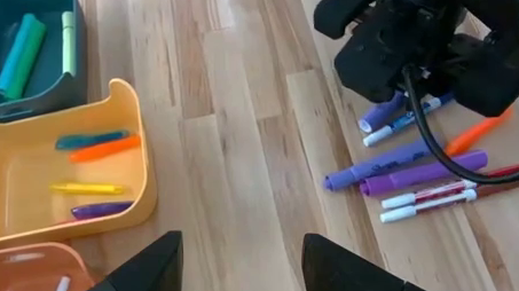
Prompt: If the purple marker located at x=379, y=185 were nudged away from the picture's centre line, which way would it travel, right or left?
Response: right

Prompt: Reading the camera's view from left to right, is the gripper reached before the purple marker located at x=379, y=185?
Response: yes

